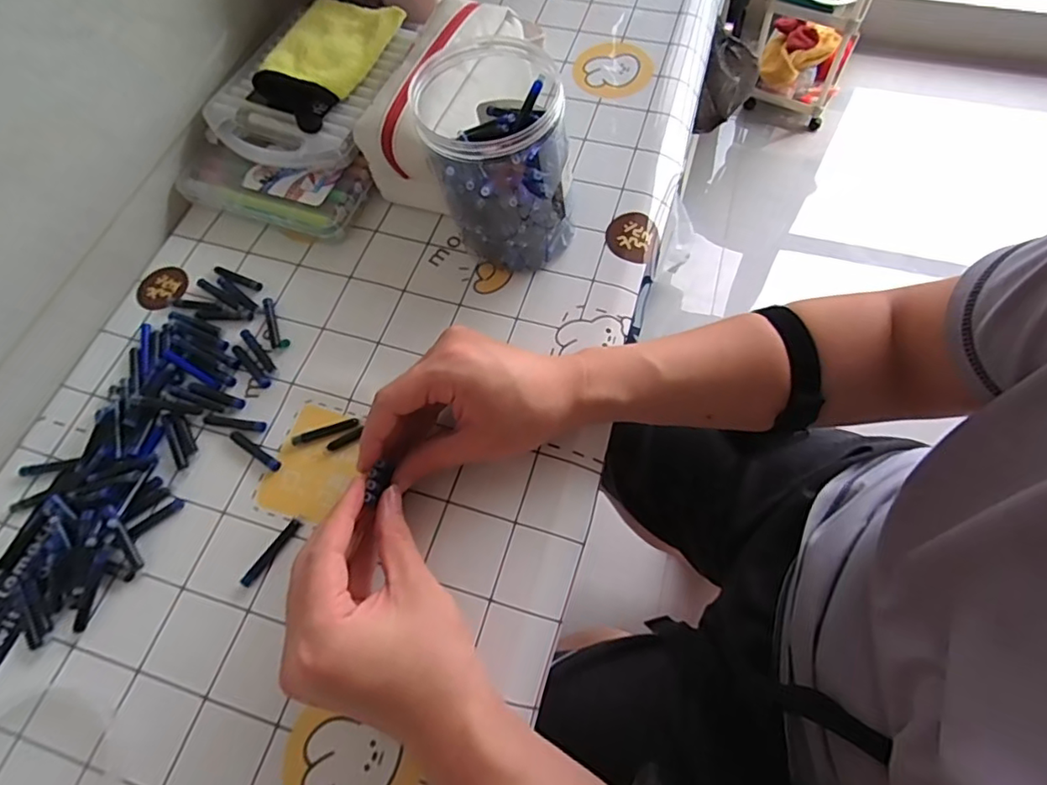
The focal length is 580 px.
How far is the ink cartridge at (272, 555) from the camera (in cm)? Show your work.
Edges: (300, 520), (243, 588)
Real span ≈ 5.8 cm
Span in pixels = √((300 − 243)² + (588 − 520)²) = 89 px
Depth = focal length × real span / span in pixels = 580 × 5.8 / 89 = 37.8 cm
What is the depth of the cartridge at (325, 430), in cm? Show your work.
Edges: (290, 442), (359, 421)
Real span ≈ 5.1 cm
Span in pixels = √((359 − 290)² + (442 − 421)²) = 72 px
Depth = focal length × real span / span in pixels = 580 × 5.1 / 72 = 41.1 cm
